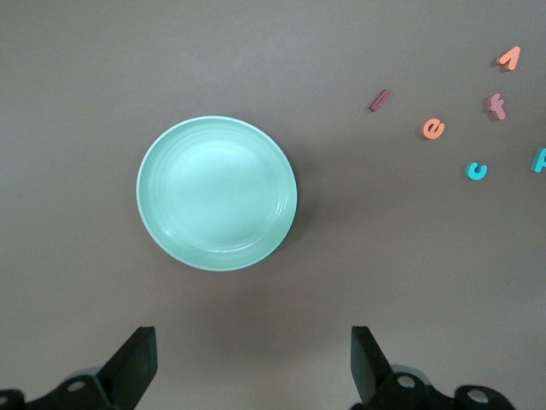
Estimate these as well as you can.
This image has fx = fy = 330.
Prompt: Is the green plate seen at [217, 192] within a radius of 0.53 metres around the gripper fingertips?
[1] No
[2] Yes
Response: [2]

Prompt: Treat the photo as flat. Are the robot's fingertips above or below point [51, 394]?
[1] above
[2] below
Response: [1]

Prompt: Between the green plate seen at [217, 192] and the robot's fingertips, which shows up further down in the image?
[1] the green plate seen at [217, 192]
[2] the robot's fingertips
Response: [2]

